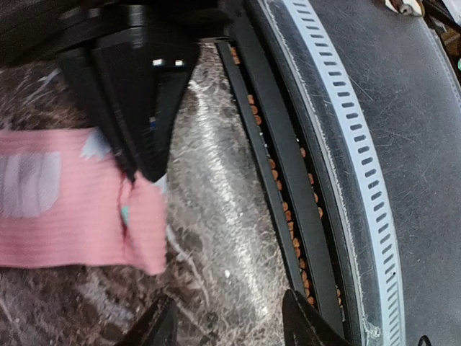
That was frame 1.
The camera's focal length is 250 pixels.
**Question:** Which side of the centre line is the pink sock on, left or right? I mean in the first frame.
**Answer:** left

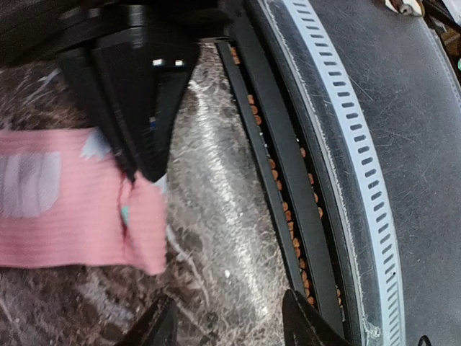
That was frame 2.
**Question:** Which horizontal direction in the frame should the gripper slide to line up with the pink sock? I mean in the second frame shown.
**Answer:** left

